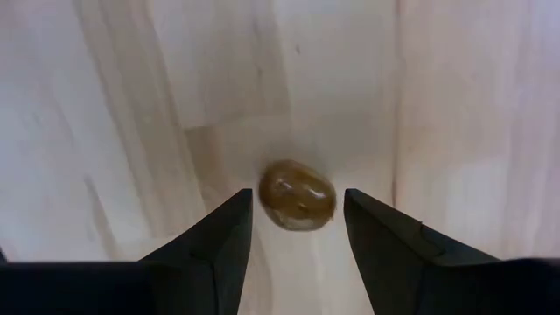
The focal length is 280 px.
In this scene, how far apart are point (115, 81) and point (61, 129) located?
0.032 m

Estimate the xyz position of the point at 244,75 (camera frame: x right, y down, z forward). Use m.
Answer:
(-0.013, -0.031, 0.110)

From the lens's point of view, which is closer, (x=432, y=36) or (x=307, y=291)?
(x=432, y=36)

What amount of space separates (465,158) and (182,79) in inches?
4.81

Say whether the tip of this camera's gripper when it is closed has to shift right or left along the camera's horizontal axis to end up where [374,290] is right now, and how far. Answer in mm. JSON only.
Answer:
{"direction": "right", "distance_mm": 20}

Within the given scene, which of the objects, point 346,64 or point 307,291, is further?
point 307,291

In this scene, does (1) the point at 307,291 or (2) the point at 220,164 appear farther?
(1) the point at 307,291

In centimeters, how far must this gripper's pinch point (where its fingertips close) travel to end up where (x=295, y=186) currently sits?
0.9

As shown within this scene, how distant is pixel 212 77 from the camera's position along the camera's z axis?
0.111m

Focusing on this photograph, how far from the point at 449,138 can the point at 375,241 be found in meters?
0.062

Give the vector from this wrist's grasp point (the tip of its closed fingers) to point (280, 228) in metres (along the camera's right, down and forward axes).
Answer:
(-0.009, 0.015, 0.023)

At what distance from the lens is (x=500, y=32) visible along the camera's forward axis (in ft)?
0.347

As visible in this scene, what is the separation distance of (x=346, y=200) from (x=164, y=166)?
0.253 feet

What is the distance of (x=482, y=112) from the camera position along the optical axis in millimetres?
115

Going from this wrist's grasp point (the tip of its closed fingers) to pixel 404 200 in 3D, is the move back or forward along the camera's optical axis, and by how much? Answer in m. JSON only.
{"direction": "forward", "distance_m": 0.018}

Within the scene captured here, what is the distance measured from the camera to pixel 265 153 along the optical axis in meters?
0.120

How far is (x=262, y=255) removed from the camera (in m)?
0.136

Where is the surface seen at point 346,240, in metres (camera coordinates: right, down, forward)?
(0.032, 0.040, 0.134)

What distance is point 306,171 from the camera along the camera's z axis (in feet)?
0.388

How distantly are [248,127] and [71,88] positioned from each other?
72mm

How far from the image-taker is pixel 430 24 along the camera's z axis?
0.343ft

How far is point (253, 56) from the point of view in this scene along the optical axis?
0.108 m

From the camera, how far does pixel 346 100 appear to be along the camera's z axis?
0.372ft

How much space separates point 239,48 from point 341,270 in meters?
0.112

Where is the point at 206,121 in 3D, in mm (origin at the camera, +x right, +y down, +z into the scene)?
(-29, -14, 116)
